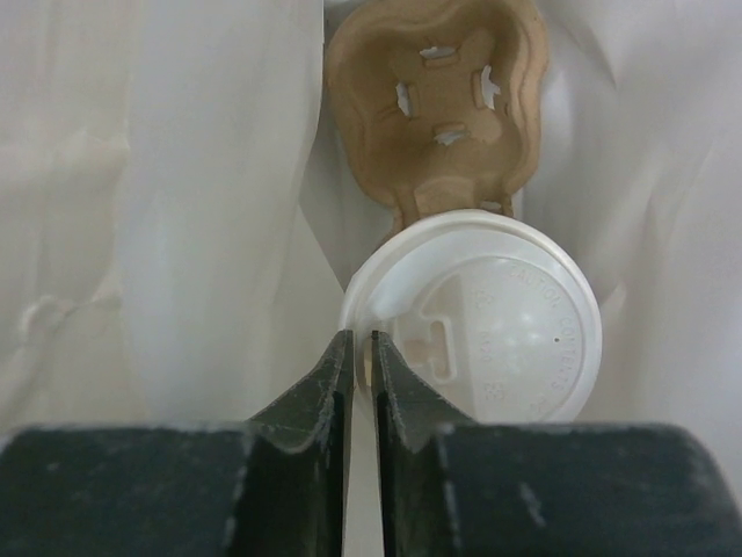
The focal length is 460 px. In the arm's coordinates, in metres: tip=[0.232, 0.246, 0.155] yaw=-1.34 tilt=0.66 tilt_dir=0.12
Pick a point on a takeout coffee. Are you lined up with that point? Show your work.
Takeout coffee: at (487, 319)
Going straight down, the gripper lands at: (363, 342)
Error right in the picture ≈ 0.040 m
Error up in the picture ≈ 0.008 m
Picture right, in the arm's axes = (cos(yaw), sin(yaw)) = (cos(-1.34), sin(-1.34)) = (0.229, -0.973)
Picture up, in the arm's axes = (-sin(yaw), cos(yaw)) = (0.973, 0.229)
Move = error right × picture right + error up × picture up = 0.040 × (0.229, -0.973) + 0.008 × (0.973, 0.229) = (0.017, -0.037) m
Target = tip + move = (0.232, 0.246) + (0.017, -0.037) = (0.249, 0.209) m
Length of the move = √(0.017² + (-0.037)²) = 0.041 m
Lined up (within 0.02 m)? 0.041 ≥ 0.02, so no
